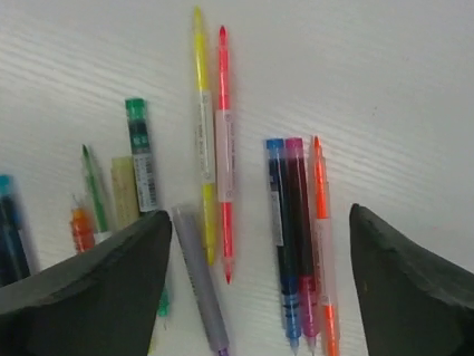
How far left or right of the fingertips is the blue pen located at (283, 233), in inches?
Right: 0.4 inches
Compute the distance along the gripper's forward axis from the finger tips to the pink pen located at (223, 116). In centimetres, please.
About 8.6 centimetres
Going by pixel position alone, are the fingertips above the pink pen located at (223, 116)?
No
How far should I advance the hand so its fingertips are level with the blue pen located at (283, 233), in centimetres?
About 4.3 centimetres
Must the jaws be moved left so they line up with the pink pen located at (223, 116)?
Yes
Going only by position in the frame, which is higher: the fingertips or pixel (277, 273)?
The fingertips
